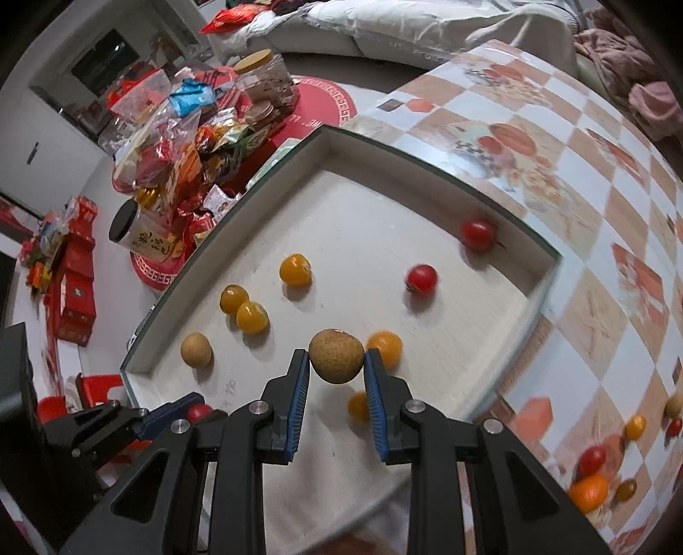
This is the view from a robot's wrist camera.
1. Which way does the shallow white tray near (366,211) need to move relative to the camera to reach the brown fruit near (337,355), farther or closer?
closer
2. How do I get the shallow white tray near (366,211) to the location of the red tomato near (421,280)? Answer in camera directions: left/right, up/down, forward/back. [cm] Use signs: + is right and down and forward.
+2.7, +5.4, -4.3
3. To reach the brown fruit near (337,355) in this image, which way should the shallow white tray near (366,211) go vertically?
down
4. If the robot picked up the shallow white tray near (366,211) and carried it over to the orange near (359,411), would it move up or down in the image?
down
